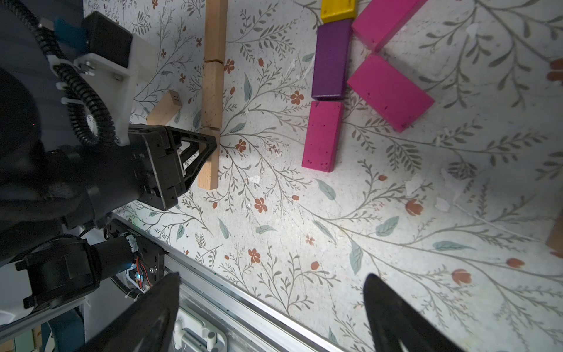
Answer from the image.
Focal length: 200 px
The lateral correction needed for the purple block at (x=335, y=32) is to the right.
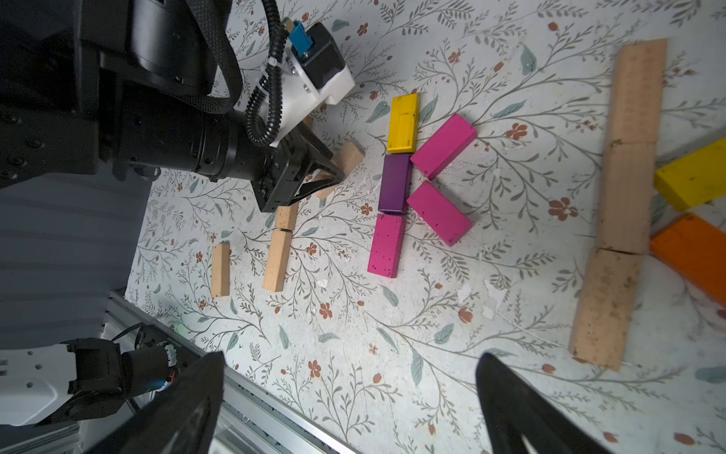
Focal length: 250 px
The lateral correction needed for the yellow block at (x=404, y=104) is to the right.
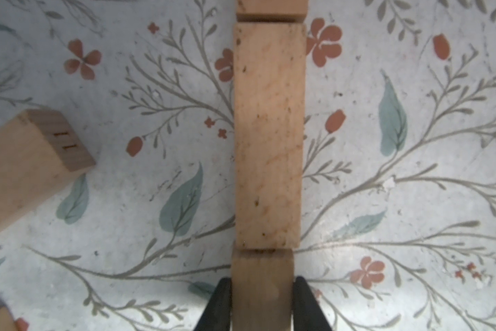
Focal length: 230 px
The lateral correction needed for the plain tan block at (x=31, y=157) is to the left.
